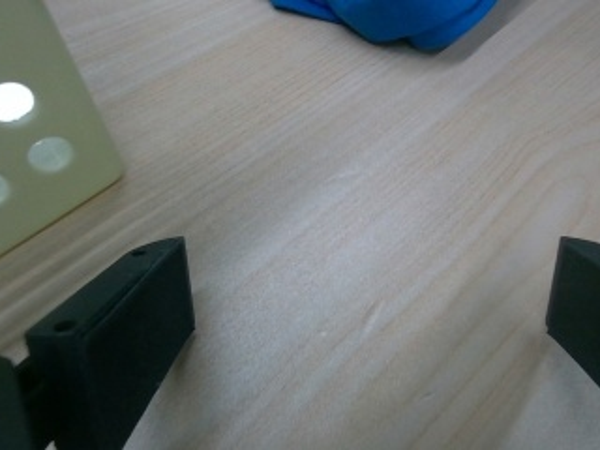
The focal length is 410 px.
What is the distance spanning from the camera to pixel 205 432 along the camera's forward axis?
0.090 m

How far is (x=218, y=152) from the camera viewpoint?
5.12 inches

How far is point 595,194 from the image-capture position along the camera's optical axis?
0.395 feet

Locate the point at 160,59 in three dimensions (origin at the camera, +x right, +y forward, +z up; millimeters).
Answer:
(-50, 152, 60)

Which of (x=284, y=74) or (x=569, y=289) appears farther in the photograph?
(x=284, y=74)

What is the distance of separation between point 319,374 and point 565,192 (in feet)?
0.310

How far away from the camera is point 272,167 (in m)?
0.127

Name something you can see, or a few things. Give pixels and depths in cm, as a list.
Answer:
- basket (4,141): 9.1 cm
- blue cloth (400,19): 14.1 cm

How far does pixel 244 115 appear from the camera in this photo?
5.43 inches

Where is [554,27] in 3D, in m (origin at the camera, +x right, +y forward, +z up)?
(0.109, 0.164, 0.085)

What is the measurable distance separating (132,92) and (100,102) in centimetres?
1.0

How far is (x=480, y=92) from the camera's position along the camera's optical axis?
0.143 metres

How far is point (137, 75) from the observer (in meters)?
0.148

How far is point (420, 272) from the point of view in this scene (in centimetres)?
10.8

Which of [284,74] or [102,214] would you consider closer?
[102,214]

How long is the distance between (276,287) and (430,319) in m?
0.040

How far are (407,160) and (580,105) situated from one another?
0.241ft

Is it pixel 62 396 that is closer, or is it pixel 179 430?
pixel 62 396
